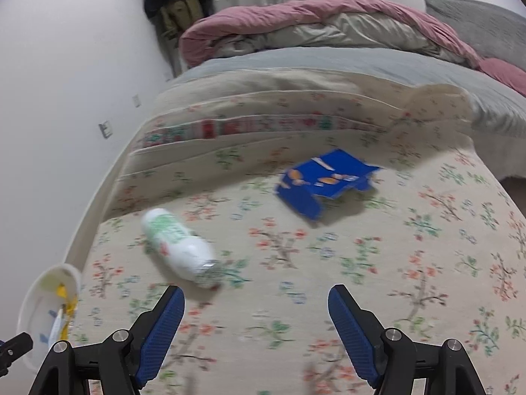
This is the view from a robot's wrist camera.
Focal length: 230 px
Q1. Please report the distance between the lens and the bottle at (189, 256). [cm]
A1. 18.4 cm

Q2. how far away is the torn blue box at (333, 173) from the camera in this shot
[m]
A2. 0.241 m

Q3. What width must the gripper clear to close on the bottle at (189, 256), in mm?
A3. 36 mm

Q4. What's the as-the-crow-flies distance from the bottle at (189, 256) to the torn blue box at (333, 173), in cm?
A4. 17.2 cm

